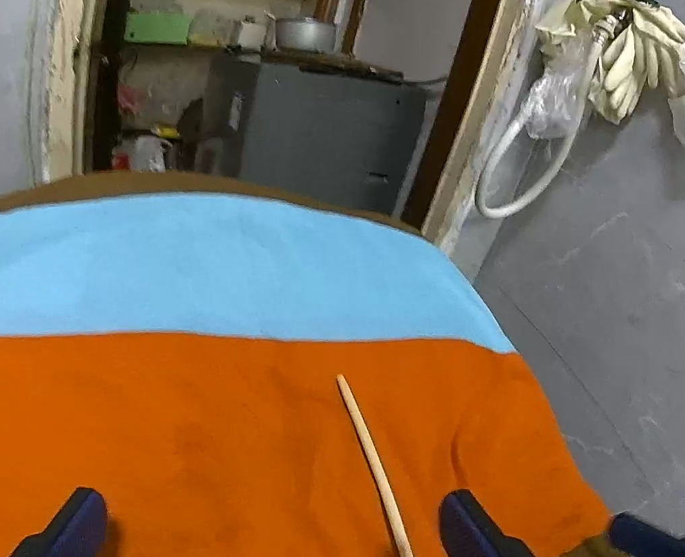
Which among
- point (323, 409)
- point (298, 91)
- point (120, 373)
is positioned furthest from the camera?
point (298, 91)

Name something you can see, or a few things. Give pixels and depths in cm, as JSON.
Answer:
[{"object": "green box", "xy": [157, 29], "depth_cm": 132.0}, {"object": "white hose", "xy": [518, 207], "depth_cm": 74.9}, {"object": "striped cloth", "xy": [159, 283], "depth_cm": 21.6}, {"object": "metal pot", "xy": [306, 34], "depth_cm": 114.9}]

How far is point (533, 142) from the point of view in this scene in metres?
0.737

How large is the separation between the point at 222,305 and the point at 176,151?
1.480 meters

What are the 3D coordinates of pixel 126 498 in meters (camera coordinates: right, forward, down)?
(-0.075, 0.116, 0.075)

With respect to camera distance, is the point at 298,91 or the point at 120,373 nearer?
the point at 120,373

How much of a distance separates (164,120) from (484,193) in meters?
1.364

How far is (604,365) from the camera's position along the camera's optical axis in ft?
2.032

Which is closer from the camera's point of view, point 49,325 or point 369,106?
point 49,325

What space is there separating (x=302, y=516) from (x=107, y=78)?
1.426 meters

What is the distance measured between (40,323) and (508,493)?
0.251 meters

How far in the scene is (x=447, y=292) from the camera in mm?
334

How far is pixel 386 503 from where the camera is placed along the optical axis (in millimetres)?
151

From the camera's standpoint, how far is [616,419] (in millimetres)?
576

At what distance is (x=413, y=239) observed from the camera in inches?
15.68

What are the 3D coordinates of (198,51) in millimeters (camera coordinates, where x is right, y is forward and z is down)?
(-564, 1572, -1042)

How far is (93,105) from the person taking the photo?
0.580 m

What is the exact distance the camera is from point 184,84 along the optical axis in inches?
64.04
